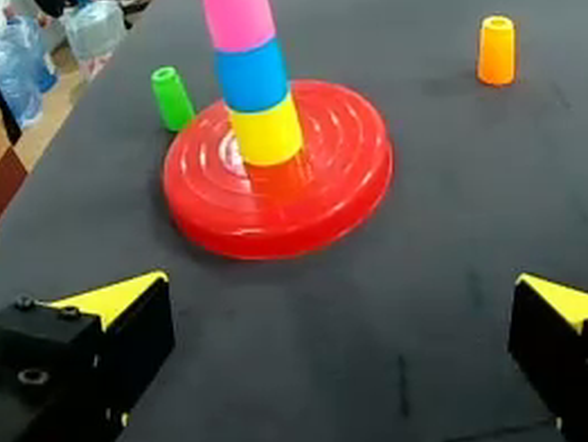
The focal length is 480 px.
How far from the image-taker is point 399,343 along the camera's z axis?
246 millimetres

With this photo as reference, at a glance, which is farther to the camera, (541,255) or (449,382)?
(541,255)

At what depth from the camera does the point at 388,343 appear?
0.248 m

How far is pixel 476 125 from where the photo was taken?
0.355 meters

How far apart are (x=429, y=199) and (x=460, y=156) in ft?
0.165

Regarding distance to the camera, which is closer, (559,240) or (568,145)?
(559,240)

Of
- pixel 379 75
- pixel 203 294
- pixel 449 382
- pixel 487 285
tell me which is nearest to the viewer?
pixel 449 382

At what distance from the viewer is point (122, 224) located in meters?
0.363

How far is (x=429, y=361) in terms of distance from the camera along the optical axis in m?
0.234

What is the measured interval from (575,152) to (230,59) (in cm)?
25.4

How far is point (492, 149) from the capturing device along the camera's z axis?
330 mm

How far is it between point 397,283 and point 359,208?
5.8 centimetres

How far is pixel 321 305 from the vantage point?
0.276 meters

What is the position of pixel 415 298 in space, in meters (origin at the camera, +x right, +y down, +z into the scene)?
(0.067, 0.046, 0.263)

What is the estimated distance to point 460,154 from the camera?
0.335 meters

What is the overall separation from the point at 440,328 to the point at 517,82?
0.843 feet

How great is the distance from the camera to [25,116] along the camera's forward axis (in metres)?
2.241

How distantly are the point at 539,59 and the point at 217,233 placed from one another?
1.121 feet

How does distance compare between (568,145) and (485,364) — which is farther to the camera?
(568,145)

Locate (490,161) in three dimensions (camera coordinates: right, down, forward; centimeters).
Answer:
(14.2, -4.0, 32.2)

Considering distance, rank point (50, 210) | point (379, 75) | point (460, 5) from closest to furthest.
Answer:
point (50, 210)
point (379, 75)
point (460, 5)

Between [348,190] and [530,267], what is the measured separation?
12.3 cm

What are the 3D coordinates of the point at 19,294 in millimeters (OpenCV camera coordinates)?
(-217, 69, 329)
